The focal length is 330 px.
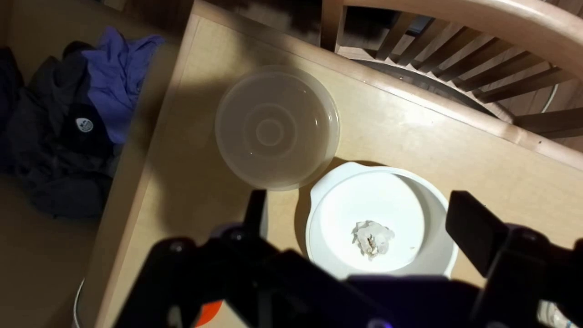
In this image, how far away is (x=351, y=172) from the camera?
457 mm

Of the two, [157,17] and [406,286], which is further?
[157,17]

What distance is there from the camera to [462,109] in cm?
50.9

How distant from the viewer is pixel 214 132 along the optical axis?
0.555 m

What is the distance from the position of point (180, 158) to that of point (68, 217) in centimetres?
44.7

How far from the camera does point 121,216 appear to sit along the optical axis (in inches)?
24.40

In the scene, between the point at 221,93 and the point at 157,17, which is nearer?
the point at 221,93

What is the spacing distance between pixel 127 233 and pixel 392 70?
0.614m

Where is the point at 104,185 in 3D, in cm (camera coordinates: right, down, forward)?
(-44.6, 4.8, 78.6)

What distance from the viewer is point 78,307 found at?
0.670 m

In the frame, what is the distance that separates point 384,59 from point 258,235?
2.148 ft

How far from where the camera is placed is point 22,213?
799mm

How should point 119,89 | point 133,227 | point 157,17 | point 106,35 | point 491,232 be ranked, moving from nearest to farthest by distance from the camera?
point 491,232 → point 133,227 → point 119,89 → point 106,35 → point 157,17

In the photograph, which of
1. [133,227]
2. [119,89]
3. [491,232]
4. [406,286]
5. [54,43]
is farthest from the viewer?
[54,43]

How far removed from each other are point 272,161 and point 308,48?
18.5 centimetres

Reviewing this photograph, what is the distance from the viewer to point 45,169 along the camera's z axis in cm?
79.5

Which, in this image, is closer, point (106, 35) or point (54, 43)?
point (106, 35)

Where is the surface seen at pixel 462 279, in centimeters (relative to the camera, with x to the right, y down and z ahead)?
(27.8, 18.8, 55.2)

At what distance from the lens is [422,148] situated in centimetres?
52.4

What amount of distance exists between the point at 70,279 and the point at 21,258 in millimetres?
110

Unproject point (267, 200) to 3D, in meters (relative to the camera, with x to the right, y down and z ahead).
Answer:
(-0.045, 0.059, 0.567)

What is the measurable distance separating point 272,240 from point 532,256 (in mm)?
502

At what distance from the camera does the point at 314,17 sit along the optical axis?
4.134ft
